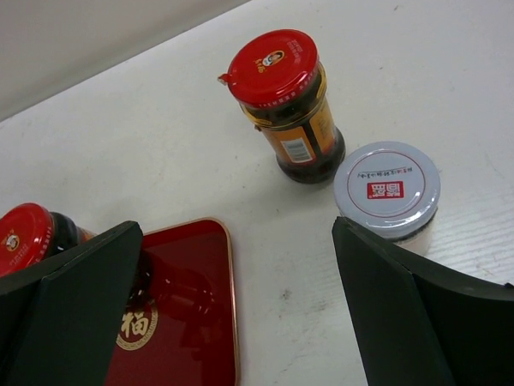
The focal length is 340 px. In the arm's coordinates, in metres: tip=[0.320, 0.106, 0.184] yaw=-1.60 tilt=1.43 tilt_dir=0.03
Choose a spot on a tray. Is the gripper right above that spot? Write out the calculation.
Tray: at (178, 338)
Where the gripper would land: (323, 299)
Offset right in the picture ~ -0.136 m
Offset up in the picture ~ -0.022 m
Picture right, in the arm's axes = (cos(yaw), sin(yaw)) = (cos(-1.60), sin(-1.60)) = (-0.029, -1.000)
Picture up, in the arm's axes = (-sin(yaw), cos(yaw)) = (1.000, -0.029)
Move = offset right * picture right + offset up * picture up = -0.136 * (-0.029, -1.000) + (-0.022) * (1.000, -0.029) = (-0.018, 0.137) m
Target = tip + move = (0.320, 0.106) + (-0.018, 0.137) = (0.302, 0.243) m
Length of the move = sqrt((-0.018)**2 + 0.137**2) = 0.138 m
Lined up (within 0.02 m)? 0.138 >= 0.02, so no
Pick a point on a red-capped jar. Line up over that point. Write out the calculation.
Red-capped jar: at (275, 77)
Where the gripper would land: (323, 299)
Offset right in the picture ~ 0.016 m, ignoring height (the point only appears left of the landing spot because of the viewpoint)
Offset up in the picture ~ 0.115 m
Picture right, in the arm's axes = (cos(yaw), sin(yaw)) = (cos(-1.60), sin(-1.60)) = (-0.029, -1.000)
Picture up, in the arm's axes = (-sin(yaw), cos(yaw)) = (1.000, -0.029)
Move = offset right * picture right + offset up * picture up = 0.016 * (-0.029, -1.000) + 0.115 * (1.000, -0.029) = (0.115, -0.019) m
Target = tip + move = (0.320, 0.106) + (0.115, -0.019) = (0.435, 0.087) m
Length of the move = sqrt(0.115**2 + (-0.019)**2) = 0.117 m
Already lined up (within 0.02 m)? 0.117 >= 0.02, so no
